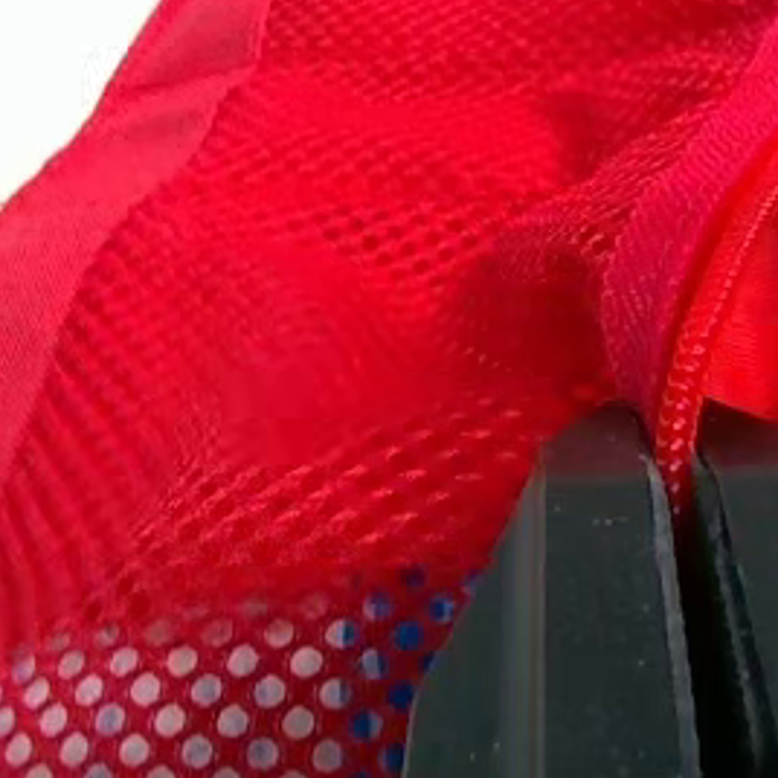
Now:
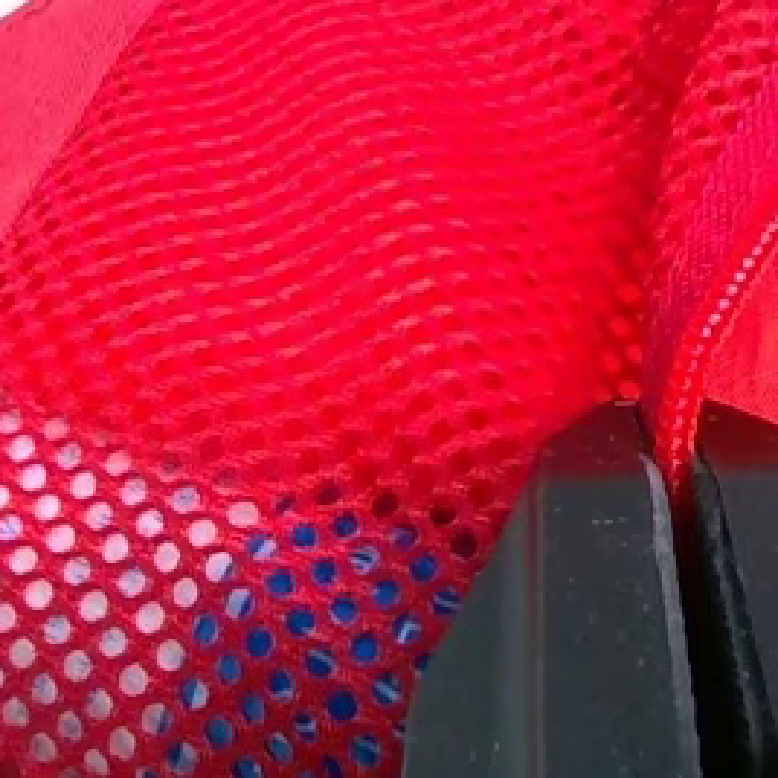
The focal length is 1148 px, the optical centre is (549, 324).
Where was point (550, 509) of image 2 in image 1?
on the gripper
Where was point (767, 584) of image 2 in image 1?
on the gripper
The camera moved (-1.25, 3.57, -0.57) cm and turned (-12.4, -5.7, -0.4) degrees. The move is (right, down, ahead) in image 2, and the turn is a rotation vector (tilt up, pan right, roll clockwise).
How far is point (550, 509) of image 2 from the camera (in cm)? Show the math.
Same point in image 1: it moves with the camera, so can't triangulate
Estimated depth ≈ 7.2 cm
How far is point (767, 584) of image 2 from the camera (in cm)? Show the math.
Same point in image 1: it moves with the camera, so can't triangulate
Estimated depth ≈ 6.5 cm
